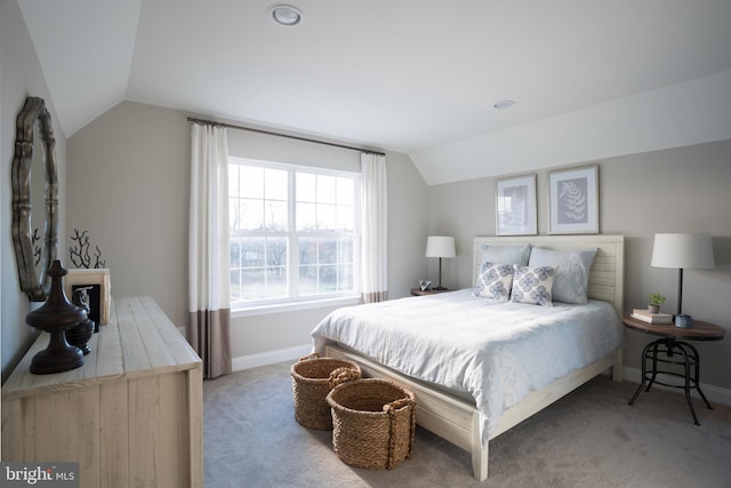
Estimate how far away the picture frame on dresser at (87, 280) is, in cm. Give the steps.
Edge pixels: (102, 268), (102, 325)
True size ≈ 28.7 cm
Apparent size = 325 - 268 = 57 px
Focal length ≈ 360 px
Distance from the camera = focal length * true size / apparent size = 360 * 28.7 / 57 = 181.3 cm
